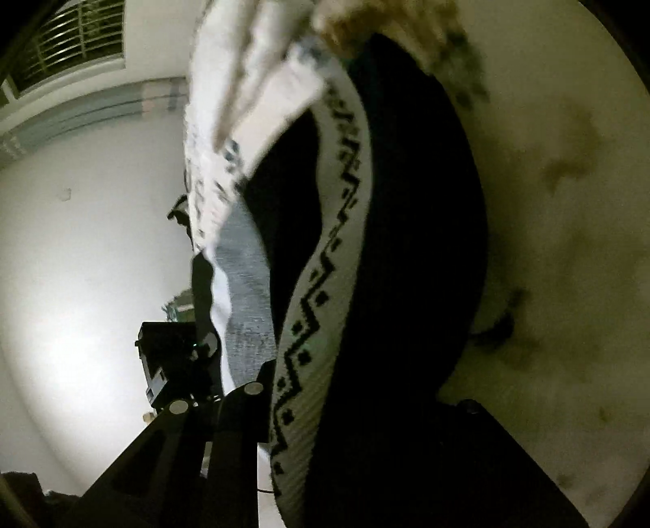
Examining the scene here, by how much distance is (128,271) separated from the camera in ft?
4.761

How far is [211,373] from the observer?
0.715ft

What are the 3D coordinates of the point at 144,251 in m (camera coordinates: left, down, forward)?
(1.310, -0.173, 1.510)

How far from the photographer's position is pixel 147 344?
7.85 inches

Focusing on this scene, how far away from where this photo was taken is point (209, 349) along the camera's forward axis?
224 mm

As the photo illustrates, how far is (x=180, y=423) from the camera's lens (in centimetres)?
6.4

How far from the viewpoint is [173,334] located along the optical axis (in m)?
0.219

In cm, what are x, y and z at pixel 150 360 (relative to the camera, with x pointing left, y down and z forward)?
(17.4, 8.7, 20.0)

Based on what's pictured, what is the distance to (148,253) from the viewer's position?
1528mm

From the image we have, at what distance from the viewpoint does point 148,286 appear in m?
1.536

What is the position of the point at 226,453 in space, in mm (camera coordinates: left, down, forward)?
(27, 51, 55)

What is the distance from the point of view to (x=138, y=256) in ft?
4.886
